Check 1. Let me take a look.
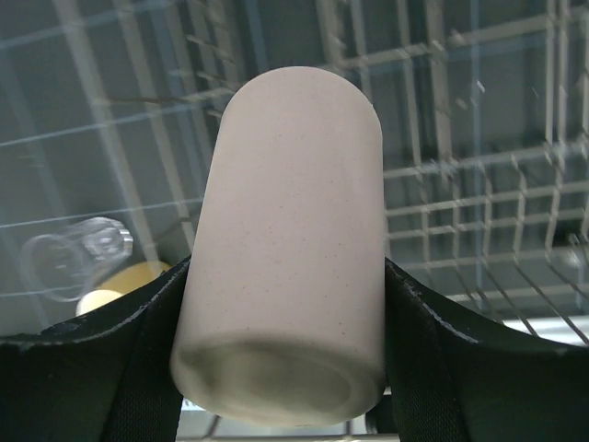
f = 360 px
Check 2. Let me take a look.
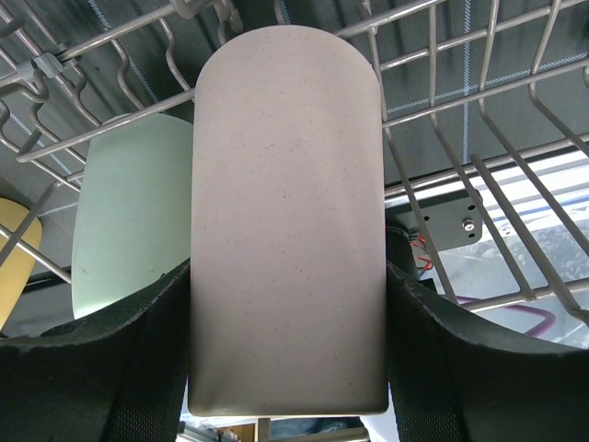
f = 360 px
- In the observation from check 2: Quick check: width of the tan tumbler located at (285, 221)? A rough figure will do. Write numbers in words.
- Sixty-six millimetres.
